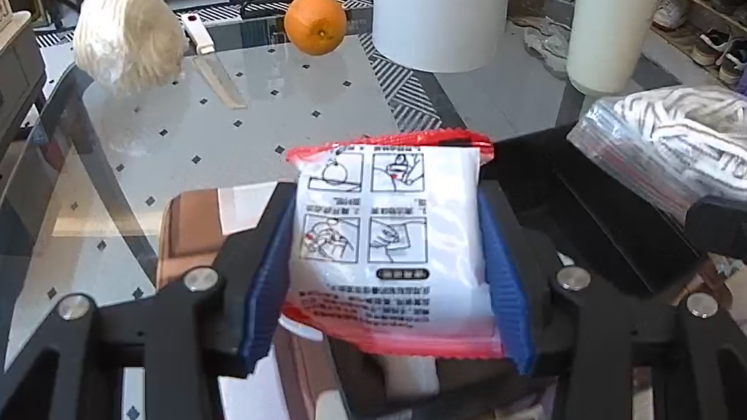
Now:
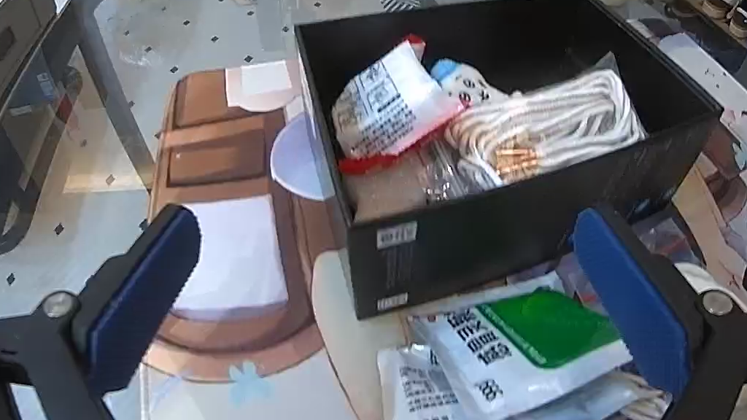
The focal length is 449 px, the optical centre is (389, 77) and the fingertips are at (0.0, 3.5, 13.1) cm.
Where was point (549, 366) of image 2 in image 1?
out of view
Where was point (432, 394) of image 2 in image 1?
out of view
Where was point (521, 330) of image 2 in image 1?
out of view
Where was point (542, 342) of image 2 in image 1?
out of view
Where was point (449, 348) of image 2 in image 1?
out of view
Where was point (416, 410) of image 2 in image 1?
out of view
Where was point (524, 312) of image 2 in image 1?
out of view
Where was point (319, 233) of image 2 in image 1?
[319, 372]
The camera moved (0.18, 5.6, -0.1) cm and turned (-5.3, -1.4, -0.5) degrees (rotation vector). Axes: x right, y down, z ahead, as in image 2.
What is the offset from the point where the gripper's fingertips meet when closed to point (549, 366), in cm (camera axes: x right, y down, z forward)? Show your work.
Same point in image 1: out of view, so can't triangulate
Depth by eye: about 11.5 cm
Right of the camera: about 5.1 cm
Down from the camera: about 9.3 cm
Offset = (right, down, depth) - fingertips = (5.1, 9.3, 11.5) - (0.0, 3.5, 13.1) = (5.1, 5.8, -1.6) cm
Between the fingers? no
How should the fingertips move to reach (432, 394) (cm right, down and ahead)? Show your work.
Same point in image 1: out of view, so can't triangulate
Depth by eye: about 12.3 cm
Right of the camera: about 1.4 cm
Down from the camera: about 10.7 cm
Offset = (right, down, depth) - fingertips = (1.4, 10.7, 12.3) - (0.0, 3.5, 13.1) = (1.4, 7.2, -0.8) cm
Between the fingers? no
